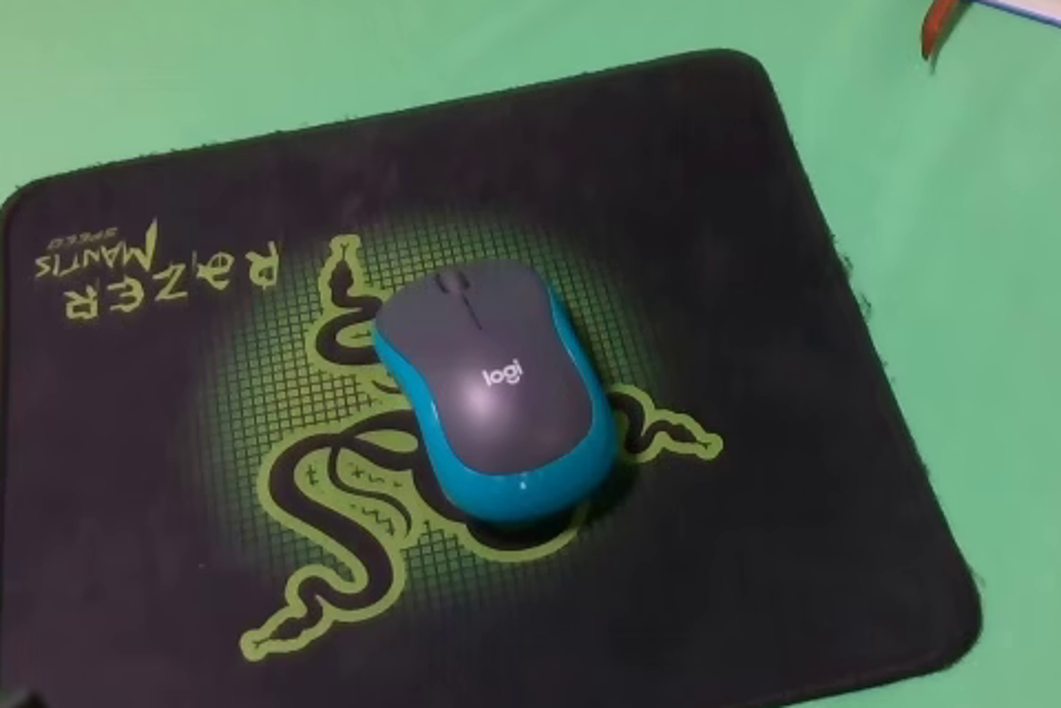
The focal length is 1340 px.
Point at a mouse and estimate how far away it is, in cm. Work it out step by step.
Location: (476, 341)
Edge pixels: (420, 428), (584, 351)
Apparent size = √((584 − 420)² + (428 − 351)²) = 181 px
Actual size ≈ 5.1 cm
Depth = focal length × actual size ÷ apparent size = 1340 × 5.1 ÷ 181 = 37.8 cm
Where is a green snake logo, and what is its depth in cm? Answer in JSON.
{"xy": [348, 481], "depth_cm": 39.1}
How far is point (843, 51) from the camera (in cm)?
46.9
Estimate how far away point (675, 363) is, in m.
0.406
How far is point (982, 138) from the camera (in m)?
0.446
